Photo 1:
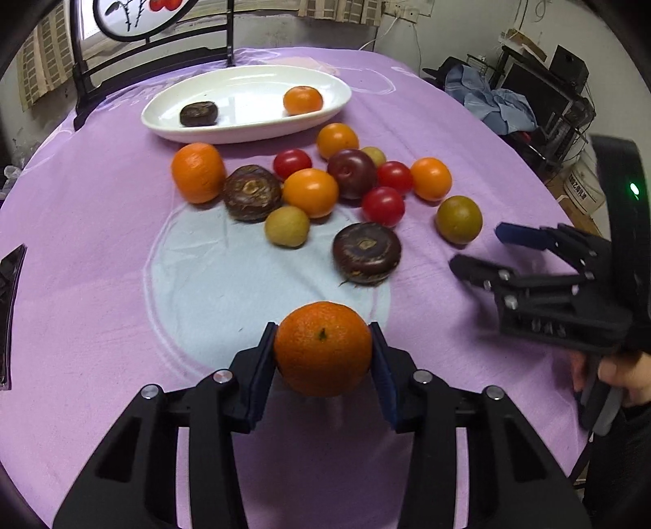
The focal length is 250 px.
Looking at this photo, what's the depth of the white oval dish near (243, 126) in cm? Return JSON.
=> {"answer_cm": 16.9}
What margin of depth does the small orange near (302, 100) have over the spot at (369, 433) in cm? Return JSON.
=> {"answer_cm": 10.8}
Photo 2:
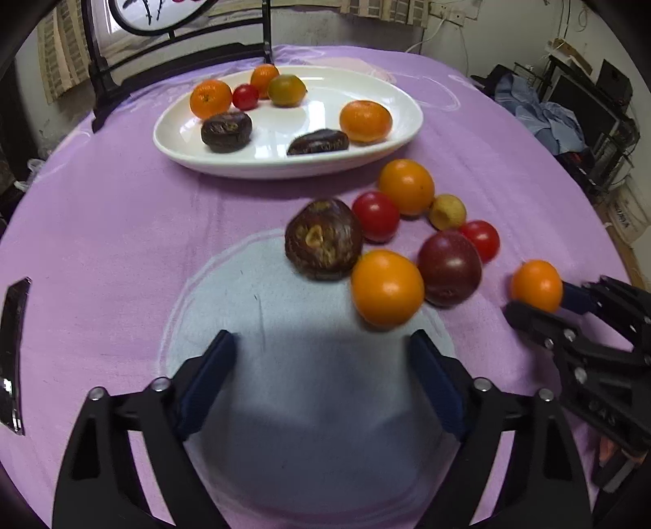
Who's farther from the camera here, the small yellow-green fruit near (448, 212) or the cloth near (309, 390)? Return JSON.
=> {"answer": "small yellow-green fruit"}
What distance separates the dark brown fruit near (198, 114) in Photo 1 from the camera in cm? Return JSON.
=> {"answer_cm": 19.5}
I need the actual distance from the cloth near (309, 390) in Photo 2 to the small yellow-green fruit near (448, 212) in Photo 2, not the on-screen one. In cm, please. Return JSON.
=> {"answer_cm": 13.0}
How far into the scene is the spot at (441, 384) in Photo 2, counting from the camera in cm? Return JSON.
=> {"answer_cm": 7.6}
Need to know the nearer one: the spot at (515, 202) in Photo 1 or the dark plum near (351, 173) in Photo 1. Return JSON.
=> {"answer": "dark plum near (351, 173) in Photo 1"}
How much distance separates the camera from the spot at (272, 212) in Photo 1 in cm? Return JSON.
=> {"answer_cm": 15.0}
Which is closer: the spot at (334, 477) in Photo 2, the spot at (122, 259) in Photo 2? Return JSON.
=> {"answer": "spot at (334, 477) in Photo 2"}
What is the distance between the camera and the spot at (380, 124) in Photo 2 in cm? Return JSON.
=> {"answer_cm": 16.7}
